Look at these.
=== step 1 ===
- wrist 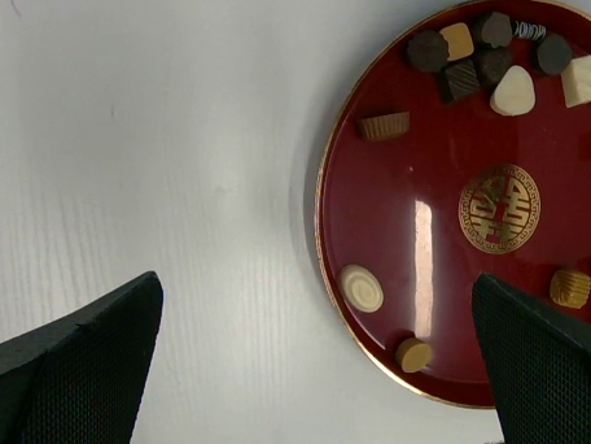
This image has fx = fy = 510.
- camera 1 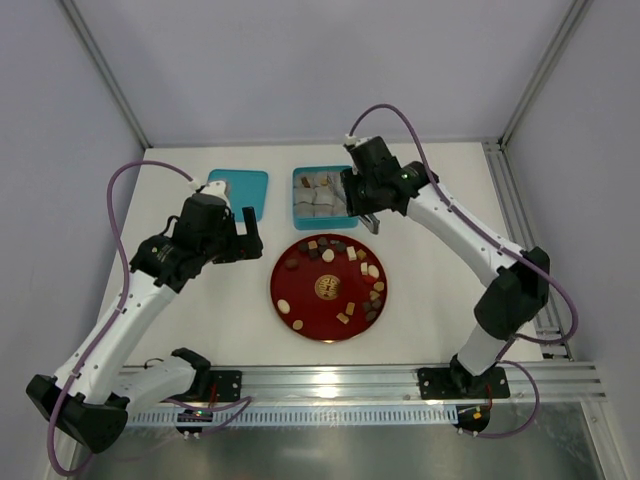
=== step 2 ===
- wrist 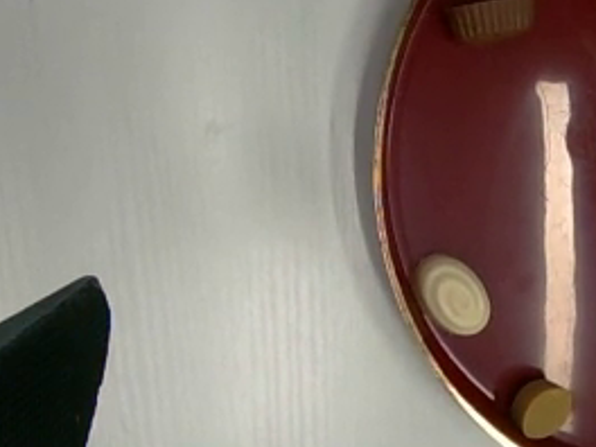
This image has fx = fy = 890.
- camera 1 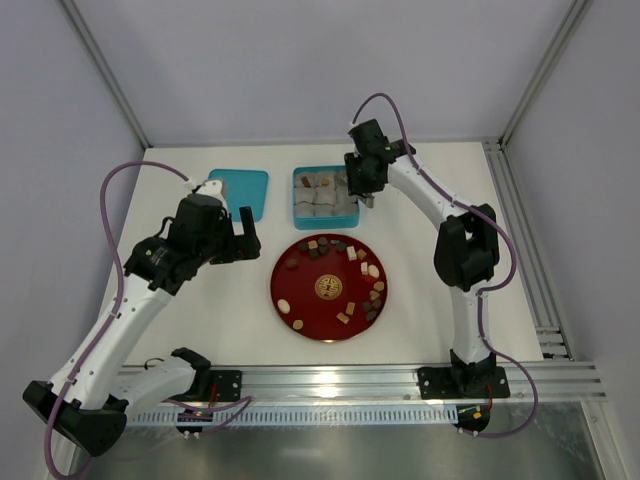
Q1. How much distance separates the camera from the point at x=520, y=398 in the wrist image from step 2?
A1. Its depth is about 15 inches.

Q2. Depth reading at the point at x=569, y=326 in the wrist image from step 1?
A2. Maybe 4 inches.

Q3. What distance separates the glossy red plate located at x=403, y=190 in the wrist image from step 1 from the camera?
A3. Roughly 14 inches from the viewpoint.

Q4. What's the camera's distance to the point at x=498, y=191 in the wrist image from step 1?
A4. Close to 15 inches.

